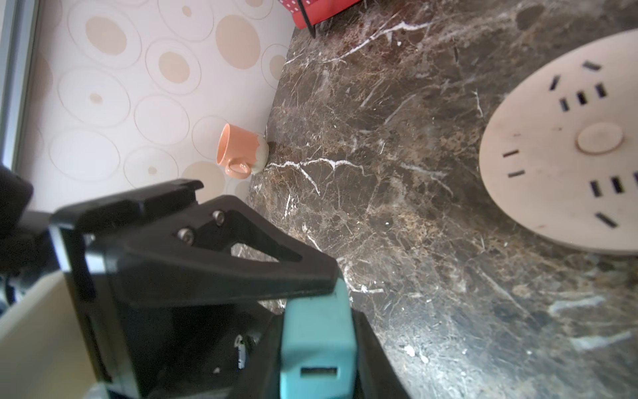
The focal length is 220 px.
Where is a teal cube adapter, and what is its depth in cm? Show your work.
Pixel: (317, 374)
Endpoints: (281, 338), (355, 338)
Size in the image = 355 - 281 = 74 px
Real size ≈ 2.5 cm
Distance = focal length * real size / size in the image = 220 * 2.5 / 74 = 7.4 cm
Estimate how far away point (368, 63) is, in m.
0.298
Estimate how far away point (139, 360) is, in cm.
9.1
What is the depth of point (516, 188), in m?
0.131
